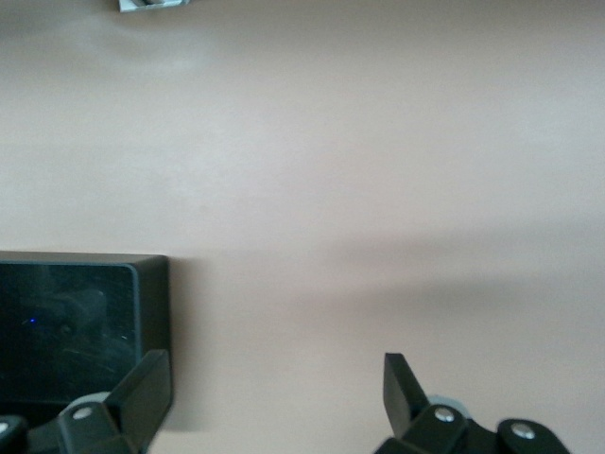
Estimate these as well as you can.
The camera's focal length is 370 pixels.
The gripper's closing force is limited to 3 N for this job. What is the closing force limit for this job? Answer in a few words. 3 N
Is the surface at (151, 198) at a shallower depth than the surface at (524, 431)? no
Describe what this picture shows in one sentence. Two black gripper fingers reach in from the bottom over a plain pale surface, with a black box-like object with a glossy dark face at the left and a small piece of something at the top edge.
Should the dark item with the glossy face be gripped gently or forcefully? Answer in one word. Gently
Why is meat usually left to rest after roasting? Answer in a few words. To keep it juicy
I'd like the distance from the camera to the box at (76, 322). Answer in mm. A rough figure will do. 512 mm
